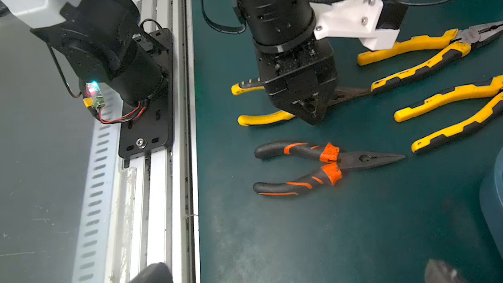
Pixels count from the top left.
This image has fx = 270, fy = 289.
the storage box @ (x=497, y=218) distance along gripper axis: 107 millimeters
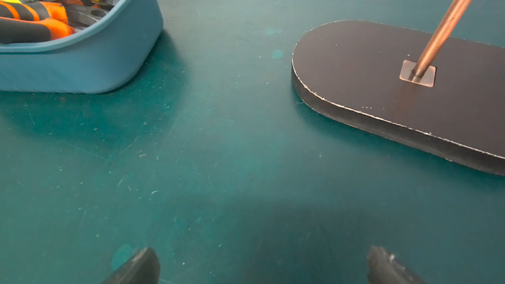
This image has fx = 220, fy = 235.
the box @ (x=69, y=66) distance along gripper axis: 148 millimeters
